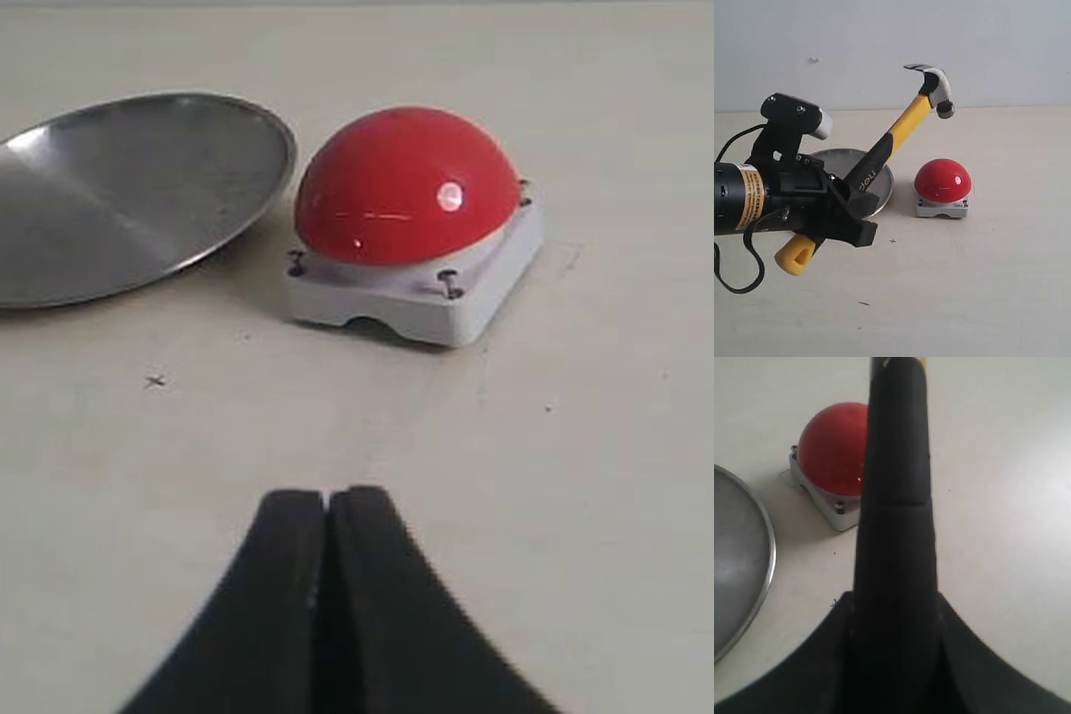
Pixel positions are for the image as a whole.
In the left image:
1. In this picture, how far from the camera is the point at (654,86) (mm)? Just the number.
578
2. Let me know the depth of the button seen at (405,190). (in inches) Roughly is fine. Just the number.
16
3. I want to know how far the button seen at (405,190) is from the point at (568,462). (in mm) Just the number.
118
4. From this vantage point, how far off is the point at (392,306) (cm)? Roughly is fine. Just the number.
42
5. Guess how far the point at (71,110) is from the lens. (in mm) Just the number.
679
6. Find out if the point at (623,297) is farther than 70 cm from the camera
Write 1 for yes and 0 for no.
0
